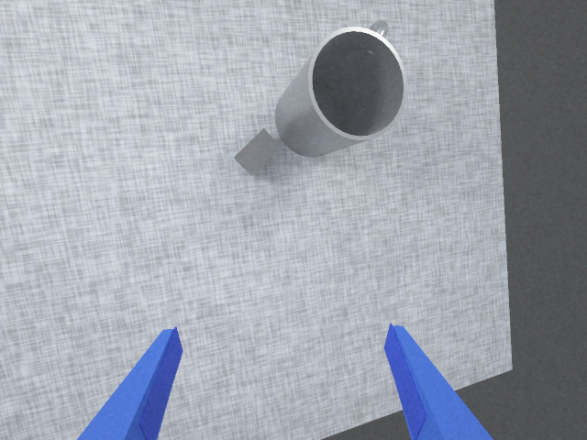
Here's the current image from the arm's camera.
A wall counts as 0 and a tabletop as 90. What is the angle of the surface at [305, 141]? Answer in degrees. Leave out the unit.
0

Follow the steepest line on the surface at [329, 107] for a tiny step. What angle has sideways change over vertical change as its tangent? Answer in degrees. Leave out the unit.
90

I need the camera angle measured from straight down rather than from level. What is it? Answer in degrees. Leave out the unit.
16

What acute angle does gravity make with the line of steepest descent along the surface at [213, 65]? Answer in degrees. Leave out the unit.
90

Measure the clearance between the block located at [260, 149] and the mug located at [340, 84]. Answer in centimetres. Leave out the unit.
1

